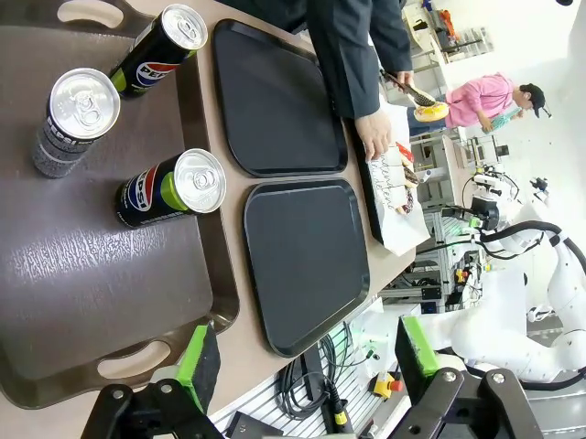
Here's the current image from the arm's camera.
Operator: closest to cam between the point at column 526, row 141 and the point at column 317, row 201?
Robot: point at column 317, row 201
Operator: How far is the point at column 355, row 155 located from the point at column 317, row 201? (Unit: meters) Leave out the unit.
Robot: 0.22
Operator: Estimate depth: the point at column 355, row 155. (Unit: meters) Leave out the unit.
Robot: 0.74
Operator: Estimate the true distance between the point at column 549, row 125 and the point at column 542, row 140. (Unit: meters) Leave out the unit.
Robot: 0.21
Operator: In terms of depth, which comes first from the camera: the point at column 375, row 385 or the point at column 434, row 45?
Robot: point at column 375, row 385
